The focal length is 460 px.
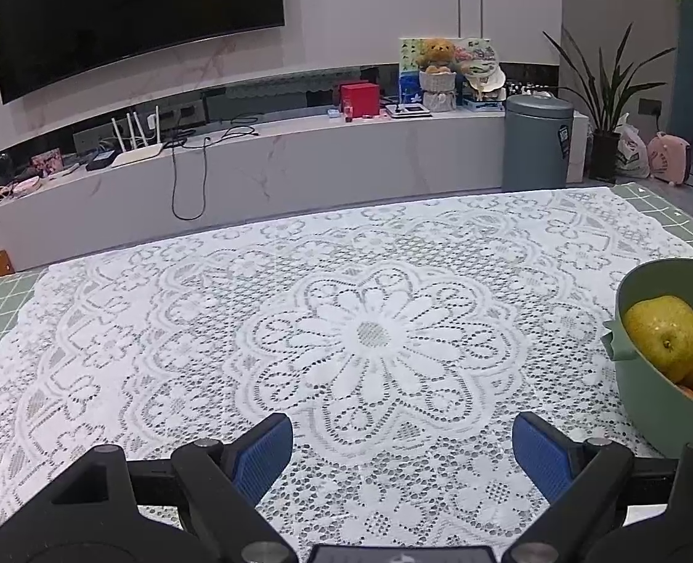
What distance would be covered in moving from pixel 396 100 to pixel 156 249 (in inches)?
57.25

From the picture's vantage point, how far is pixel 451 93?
1682mm

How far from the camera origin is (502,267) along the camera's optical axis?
0.474 meters

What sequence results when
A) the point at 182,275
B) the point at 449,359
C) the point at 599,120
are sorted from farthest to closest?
the point at 599,120
the point at 182,275
the point at 449,359

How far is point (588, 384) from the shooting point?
0.315m

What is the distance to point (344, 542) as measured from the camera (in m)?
0.237

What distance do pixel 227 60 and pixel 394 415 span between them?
5.506 ft

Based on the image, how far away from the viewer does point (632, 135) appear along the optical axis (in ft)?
5.781

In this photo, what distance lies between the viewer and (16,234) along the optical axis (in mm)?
1535

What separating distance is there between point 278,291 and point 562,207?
41.4 centimetres

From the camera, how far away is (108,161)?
5.130 feet

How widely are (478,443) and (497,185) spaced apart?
160.5cm

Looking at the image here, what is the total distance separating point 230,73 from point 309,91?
0.330 meters

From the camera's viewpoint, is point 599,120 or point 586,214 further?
point 599,120

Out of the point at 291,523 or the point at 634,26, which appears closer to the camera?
the point at 291,523

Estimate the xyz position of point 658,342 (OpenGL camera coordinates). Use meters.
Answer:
(0.188, -0.035, -0.231)

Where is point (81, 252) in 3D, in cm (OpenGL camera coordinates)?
(-106.6, 12.8, -162.2)

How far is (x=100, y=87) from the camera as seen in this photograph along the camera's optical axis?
154.4 centimetres

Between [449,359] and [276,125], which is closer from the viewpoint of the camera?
[449,359]

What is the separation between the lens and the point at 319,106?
5.883ft

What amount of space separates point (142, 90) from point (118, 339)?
5.045 feet

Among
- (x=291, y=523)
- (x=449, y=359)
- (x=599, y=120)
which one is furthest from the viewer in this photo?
(x=599, y=120)

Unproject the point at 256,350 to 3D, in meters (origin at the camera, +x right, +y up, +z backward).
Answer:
(-0.079, -0.059, -0.395)
